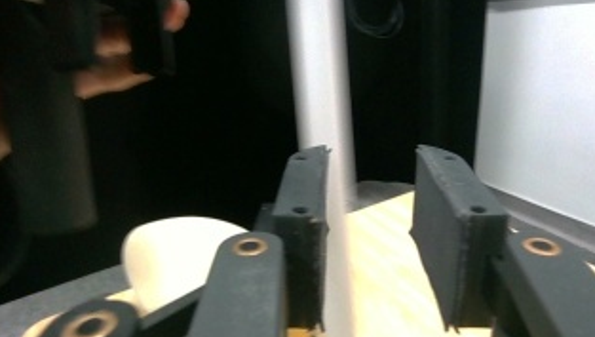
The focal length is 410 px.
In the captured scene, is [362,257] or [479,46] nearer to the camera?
[362,257]

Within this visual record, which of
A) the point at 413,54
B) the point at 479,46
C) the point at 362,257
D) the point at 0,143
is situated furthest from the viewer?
the point at 413,54

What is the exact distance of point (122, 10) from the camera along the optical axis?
171 millimetres

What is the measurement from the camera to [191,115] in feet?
4.393

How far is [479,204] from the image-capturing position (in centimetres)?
7.4

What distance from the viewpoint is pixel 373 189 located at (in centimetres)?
169.7

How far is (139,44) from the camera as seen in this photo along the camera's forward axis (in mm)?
172

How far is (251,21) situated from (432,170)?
1.330 m

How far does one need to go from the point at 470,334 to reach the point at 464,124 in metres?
1.262

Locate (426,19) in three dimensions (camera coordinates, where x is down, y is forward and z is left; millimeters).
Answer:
(-543, 1455, -474)

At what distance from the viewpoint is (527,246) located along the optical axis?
68mm

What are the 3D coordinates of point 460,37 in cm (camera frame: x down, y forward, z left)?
(-48.1, 144.7, -60.0)

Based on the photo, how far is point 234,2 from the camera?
4.236ft

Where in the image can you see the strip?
(316, 48)

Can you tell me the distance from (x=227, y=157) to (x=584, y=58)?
1259 millimetres

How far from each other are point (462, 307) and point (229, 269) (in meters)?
0.045

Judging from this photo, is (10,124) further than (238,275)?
Yes

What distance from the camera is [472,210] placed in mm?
73
